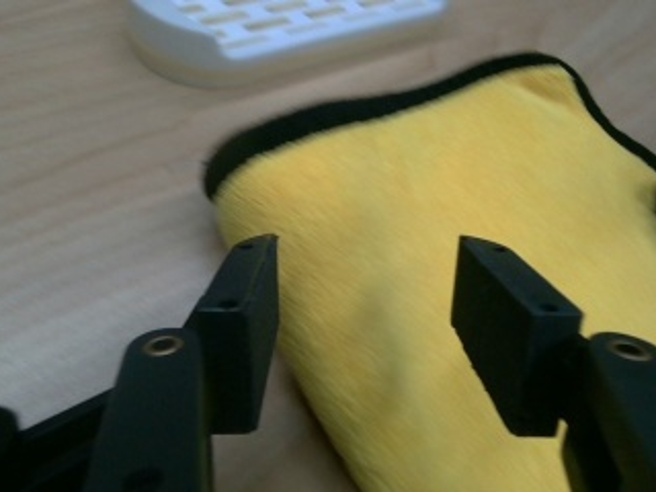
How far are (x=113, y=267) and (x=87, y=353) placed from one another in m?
0.03

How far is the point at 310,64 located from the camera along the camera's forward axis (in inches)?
7.78

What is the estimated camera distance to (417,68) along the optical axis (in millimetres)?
218

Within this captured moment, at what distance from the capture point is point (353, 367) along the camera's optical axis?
12.1 cm

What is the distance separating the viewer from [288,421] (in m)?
0.12

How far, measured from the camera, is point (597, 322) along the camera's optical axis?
146 millimetres

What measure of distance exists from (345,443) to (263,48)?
0.15 meters

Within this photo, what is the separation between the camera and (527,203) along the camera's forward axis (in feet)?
0.56

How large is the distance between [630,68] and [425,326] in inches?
9.59

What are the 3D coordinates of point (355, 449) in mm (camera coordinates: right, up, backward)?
(7, -51, -112)

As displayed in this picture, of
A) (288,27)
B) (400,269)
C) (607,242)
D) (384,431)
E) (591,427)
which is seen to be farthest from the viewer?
(288,27)

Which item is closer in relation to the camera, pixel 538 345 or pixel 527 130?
pixel 538 345

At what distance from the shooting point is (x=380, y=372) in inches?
4.78

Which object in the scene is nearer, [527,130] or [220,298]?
[220,298]

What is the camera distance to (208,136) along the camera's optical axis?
0.546 ft

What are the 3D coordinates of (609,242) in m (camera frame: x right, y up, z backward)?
(0.108, 0.001, -0.171)

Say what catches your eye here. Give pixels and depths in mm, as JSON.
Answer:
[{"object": "cloth", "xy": [462, 193], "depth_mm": 166}]

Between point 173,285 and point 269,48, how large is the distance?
10.5 cm
